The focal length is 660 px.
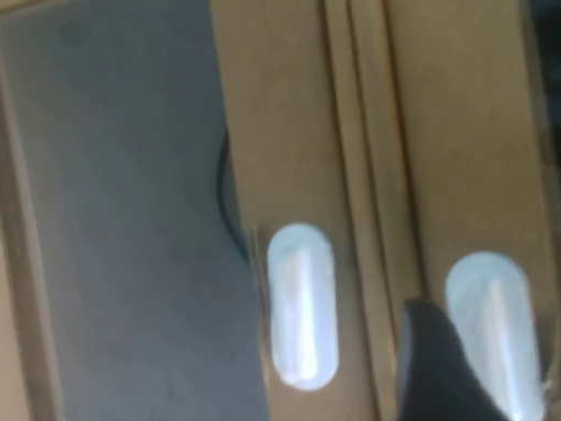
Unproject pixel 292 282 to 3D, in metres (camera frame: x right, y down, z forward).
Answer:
(0.003, 0.017, 0.152)

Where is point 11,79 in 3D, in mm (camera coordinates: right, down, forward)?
(-78, -38, 195)

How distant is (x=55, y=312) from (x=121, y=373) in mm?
28

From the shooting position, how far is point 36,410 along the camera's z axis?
0.20m

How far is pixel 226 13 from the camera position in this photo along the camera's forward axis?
16.0 centimetres

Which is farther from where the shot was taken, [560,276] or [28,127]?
[28,127]

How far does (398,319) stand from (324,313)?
0.056 feet

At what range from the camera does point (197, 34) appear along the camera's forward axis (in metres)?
0.17

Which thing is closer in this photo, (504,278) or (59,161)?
(504,278)

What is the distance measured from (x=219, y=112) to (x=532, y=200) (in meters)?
0.08

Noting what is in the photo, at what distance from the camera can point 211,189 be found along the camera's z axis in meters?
0.17

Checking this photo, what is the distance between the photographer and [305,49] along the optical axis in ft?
0.50

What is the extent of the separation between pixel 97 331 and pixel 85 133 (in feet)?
0.18

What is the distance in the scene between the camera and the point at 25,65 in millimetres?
192

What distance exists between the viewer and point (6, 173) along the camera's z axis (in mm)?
197

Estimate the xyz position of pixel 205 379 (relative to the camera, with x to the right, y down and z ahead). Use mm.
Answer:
(-20, 45, 174)

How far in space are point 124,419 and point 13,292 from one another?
50 mm

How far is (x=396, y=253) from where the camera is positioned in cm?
14.6

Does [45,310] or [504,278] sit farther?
[45,310]

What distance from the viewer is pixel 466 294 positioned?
0.450 ft

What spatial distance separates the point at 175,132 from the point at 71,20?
44mm
